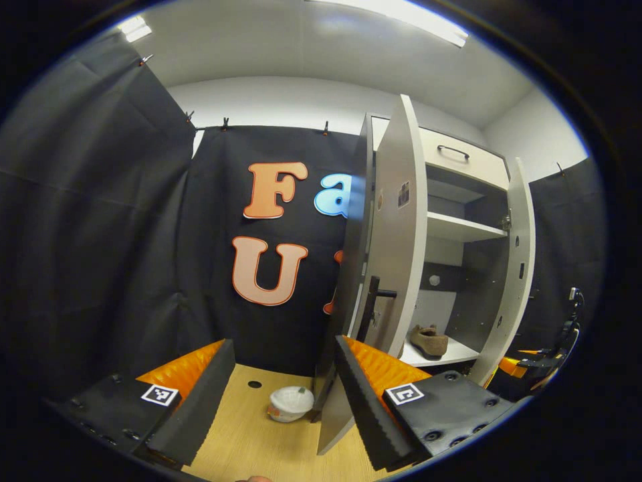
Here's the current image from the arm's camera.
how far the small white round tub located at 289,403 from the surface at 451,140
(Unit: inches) 42.1
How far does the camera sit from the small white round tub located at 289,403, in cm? 48.6
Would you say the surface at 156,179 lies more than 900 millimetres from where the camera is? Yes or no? No.
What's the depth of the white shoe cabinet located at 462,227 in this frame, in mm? 559
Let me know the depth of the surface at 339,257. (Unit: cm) 87.5
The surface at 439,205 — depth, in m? 0.773
